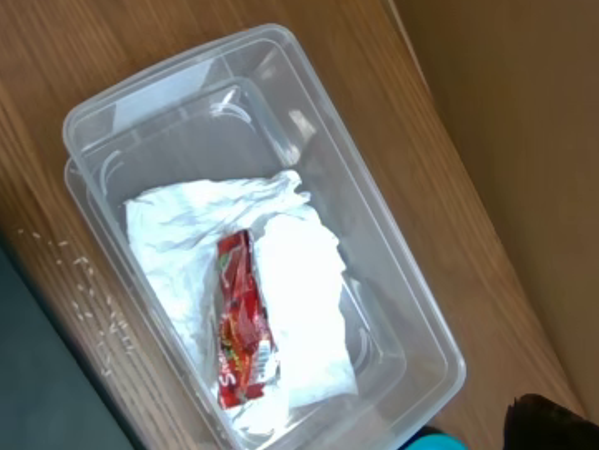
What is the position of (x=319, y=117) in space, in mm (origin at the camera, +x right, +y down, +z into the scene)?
(14, -81, 408)

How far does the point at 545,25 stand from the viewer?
1.507 ft

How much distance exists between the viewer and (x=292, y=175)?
0.467 m

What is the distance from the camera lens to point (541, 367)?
601 mm

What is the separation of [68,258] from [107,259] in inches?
1.17

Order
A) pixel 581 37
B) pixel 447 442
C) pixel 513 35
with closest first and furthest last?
1. pixel 581 37
2. pixel 513 35
3. pixel 447 442

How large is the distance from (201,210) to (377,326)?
0.197 metres

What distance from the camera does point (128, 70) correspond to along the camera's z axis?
44.9 centimetres

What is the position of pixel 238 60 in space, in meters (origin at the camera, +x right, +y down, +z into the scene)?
(-0.049, -0.130, 0.424)

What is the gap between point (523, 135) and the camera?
1.711 ft

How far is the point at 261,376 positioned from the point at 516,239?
12.65 inches

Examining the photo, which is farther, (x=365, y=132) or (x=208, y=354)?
(x=365, y=132)

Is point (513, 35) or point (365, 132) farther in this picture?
point (365, 132)

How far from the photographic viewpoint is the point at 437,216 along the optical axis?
56.4cm

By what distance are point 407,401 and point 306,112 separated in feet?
0.851

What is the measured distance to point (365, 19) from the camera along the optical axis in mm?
552

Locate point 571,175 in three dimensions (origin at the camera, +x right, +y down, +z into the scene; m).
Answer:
(0.239, -0.044, 0.498)

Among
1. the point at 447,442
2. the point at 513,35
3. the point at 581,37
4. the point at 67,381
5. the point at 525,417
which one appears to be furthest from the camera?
the point at 447,442

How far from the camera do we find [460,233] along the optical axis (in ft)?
1.883

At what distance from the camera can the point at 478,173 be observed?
59.0 cm

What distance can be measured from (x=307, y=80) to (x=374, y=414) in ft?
0.971

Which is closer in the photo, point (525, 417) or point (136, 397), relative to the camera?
point (525, 417)

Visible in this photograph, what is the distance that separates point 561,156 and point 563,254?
0.103m
